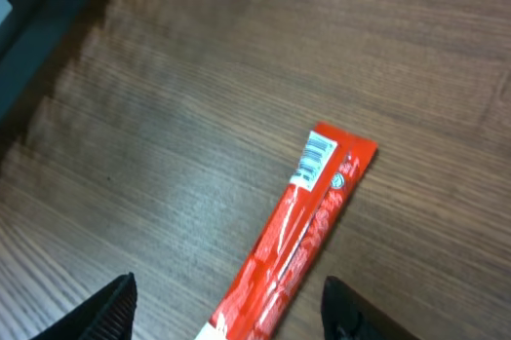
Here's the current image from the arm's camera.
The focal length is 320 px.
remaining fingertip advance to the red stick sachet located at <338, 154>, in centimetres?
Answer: 8.7 centimetres.
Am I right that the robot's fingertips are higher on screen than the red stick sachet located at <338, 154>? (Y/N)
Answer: N.
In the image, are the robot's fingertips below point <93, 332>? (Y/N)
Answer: N.
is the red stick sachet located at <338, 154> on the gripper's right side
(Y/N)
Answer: Y.
